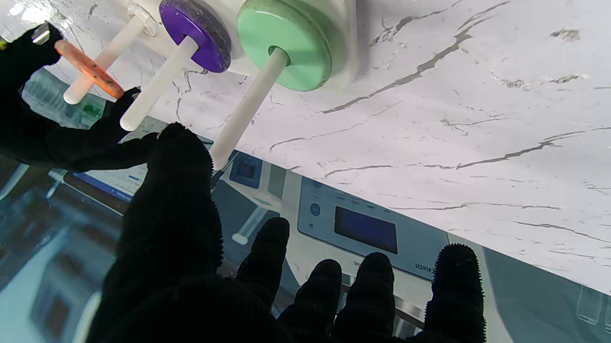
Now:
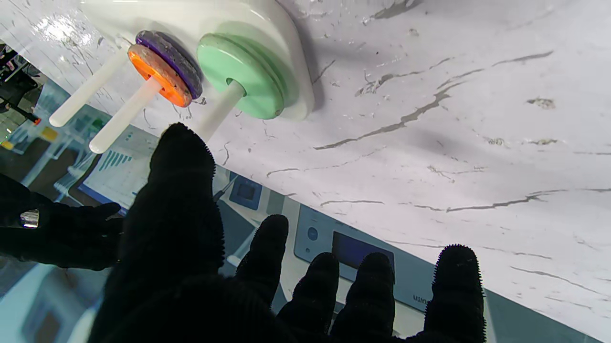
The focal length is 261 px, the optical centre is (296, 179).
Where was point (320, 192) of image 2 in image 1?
[325, 162]
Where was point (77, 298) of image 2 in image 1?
[83, 282]
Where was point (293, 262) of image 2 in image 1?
[296, 237]
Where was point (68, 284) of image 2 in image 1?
[72, 269]
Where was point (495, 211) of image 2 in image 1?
[507, 162]
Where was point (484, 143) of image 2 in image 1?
[503, 86]
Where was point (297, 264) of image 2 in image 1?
[300, 239]
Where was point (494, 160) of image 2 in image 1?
[511, 106]
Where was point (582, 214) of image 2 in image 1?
[595, 157]
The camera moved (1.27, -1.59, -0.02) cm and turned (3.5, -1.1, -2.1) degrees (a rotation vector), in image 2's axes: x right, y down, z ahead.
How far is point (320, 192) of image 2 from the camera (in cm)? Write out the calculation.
Match in image 1: (325, 162)
Lens distortion: small
With the camera's turn undone = (325, 162) rotated by (-3.5, 1.1, 2.1) degrees = (330, 179)
Parallax in y = 179 - 192 = -13 px
Pixels from centre = 179 - 179 = 0 px
Depth = (focal length * move down - pixels from centre * move ahead) / parallax = (261 * (-1.59) - 0 * (-0.02)) / (-13) = (-414.99 - 0) / (-13) = -414.99 / (-13) = 31.9 cm
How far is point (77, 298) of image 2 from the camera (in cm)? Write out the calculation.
Match in image 1: (83, 282)
Lens distortion: small
With the camera's turn undone = (83, 282) rotated by (-3.5, 1.1, 2.1) degrees = (82, 291)
Parallax in y = 291 - 298 = -7 px, too small to triangulate
Depth: about 58.0 cm
